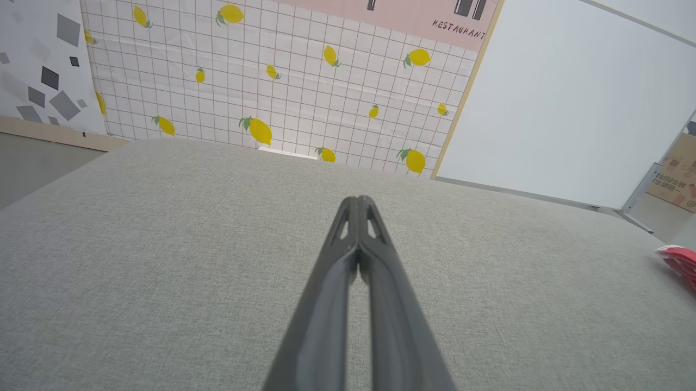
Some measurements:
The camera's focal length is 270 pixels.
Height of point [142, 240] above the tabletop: 0.000m
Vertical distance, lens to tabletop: 0.212m
